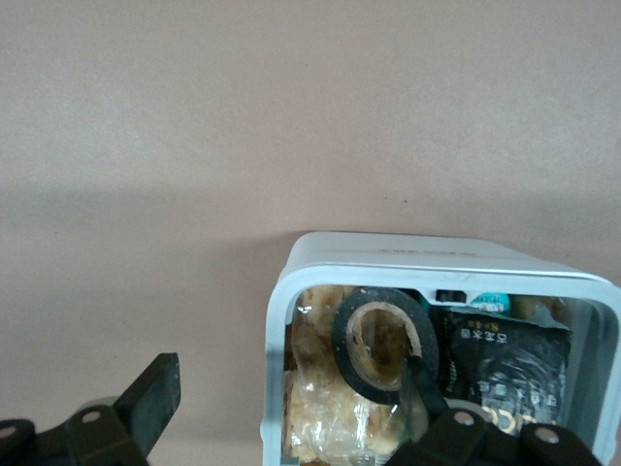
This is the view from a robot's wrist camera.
A string stretched from the black snack packet at pixel (505, 374) to the dark tape roll at pixel (348, 358) would measure 2.7 in.
In this image, the depth of the bin at pixel (277, 330) is roughly 5.9 in.
From the bin at pixel (277, 330) to the point at (389, 301) it is 2.1 in.
The depth of the black snack packet at pixel (505, 374) is 6.3 in.
In this photo, of the dark tape roll at pixel (348, 358) and the point at (200, 380), the one closer to the camera is the dark tape roll at pixel (348, 358).
Along the camera's viewing axis, the point at (581, 167) is 10.1 in out.
